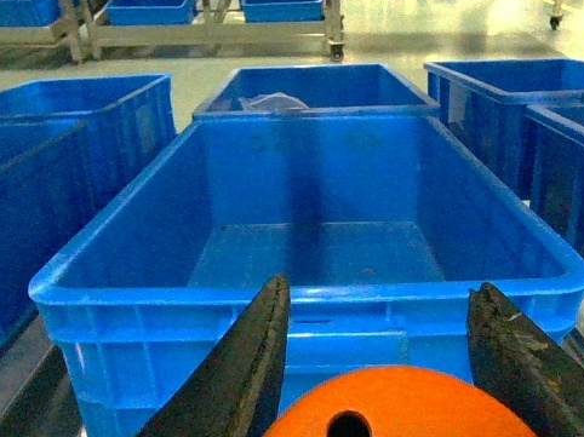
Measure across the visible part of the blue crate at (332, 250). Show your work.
Real size ≈ 32.4 cm
Endpoints: (40, 311), (527, 210)
Size in pixels = √((527 - 40)² + (311 - 210)²) = 497 px
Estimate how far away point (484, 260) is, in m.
0.422
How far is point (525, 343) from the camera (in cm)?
7.8
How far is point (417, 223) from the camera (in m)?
0.694
